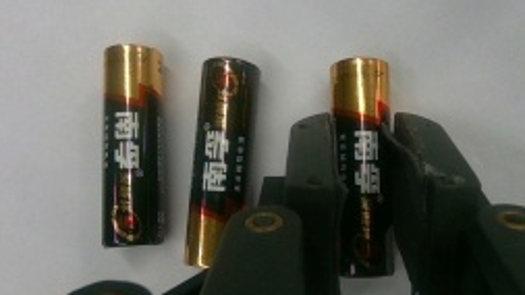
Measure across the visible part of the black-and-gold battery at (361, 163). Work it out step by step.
True size ≈ 4.5 cm
Endpoints: (359, 58), (364, 274)
Size in pixels = √((364 - 359)² + (274 - 58)²) = 216 px
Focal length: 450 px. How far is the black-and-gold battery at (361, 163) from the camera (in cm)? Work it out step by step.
Distance from the camera = focal length · true size / size in pixels = 450 · 4.5 / 216 = 9.4 cm
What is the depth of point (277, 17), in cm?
12.1
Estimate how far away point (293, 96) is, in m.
0.12
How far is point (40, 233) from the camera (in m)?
0.12
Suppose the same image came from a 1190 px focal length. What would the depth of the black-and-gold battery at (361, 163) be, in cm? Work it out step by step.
Distance from the camera = focal length · true size / size in pixels = 1190 · 4.5 / 216 = 24.8 cm
